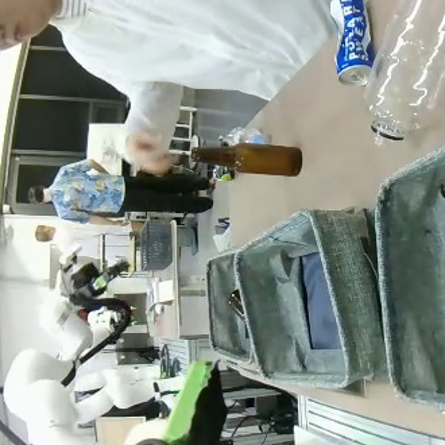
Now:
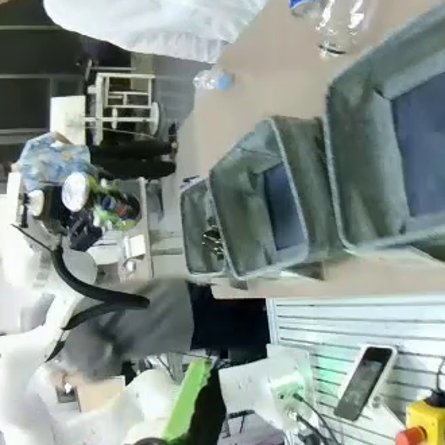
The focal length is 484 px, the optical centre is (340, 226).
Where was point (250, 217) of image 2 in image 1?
[281, 307]
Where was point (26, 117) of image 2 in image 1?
[63, 140]
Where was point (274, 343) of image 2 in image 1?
[302, 427]
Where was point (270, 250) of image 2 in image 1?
[303, 346]
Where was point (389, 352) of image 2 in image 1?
out of view
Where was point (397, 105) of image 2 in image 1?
out of view
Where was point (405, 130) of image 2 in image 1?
out of view
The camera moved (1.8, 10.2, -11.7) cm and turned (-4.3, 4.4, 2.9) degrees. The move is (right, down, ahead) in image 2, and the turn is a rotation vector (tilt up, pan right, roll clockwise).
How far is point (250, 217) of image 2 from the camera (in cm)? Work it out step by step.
Match in image 1: (281, 307)
Lens distortion: small
Without the rotation = (281, 307) rotated by (4.3, -4.4, -2.9) degrees = (247, 275)
Shift in y = 275 - 217 = 58 px
Pixels from centre = 275 - 226 = 49 px
Depth = (focal length × move down - pixels from centre × move ahead) / shift = (484 × 10.2 - 49 × (-11.7)) / 58 = (4936.8 - (-573.3)) / 58 = 5510.1 / 58 = 95.0 cm
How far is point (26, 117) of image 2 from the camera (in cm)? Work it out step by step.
Match in image 1: (63, 140)
Lens distortion: too large to triangulate
Estimated depth ≈ 505.3 cm
